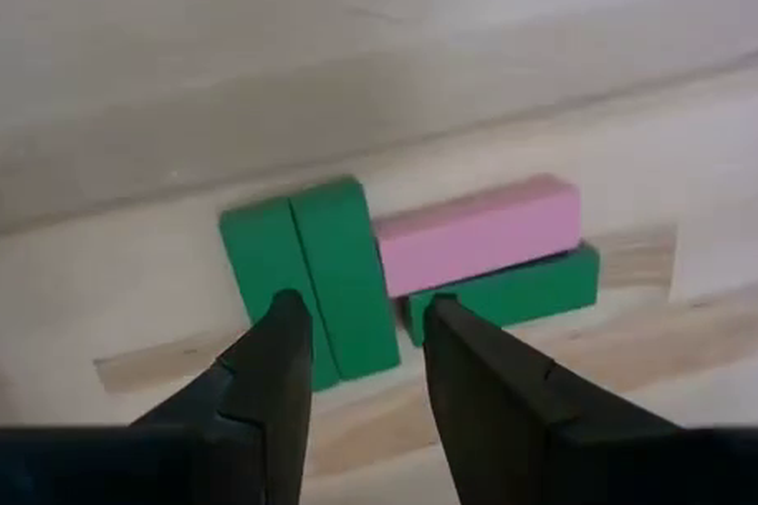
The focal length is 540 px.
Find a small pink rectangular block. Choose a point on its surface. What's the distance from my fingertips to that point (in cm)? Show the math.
Where the fingertips would meet: at (370, 315), depth ≈ 11.0 cm
Small pink rectangular block: at (508, 226), depth ≈ 18.8 cm
Ahead = object depth - fingertip depth = 18.8 - 11.0 = 7.8 cm
Right of the fingertips ≈ 5.6 cm
Down from the fingertips ≈ -1.8 cm
Distance = √(ahead² + right² + down²) = √(7.8² + 5.6² + (-1.8)²) = 9.8 cm
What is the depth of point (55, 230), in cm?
17.6
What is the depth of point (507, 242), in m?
0.190
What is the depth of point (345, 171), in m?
0.185
